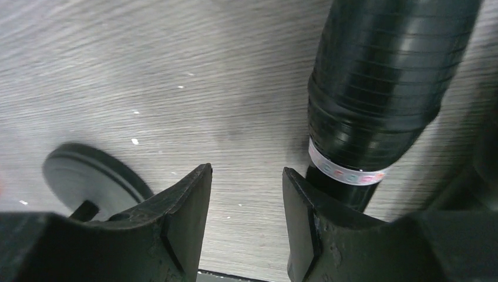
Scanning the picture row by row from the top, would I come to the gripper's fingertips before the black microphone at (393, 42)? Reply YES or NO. NO
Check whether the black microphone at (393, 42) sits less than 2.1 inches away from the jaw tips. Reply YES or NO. NO
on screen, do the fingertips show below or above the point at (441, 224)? above
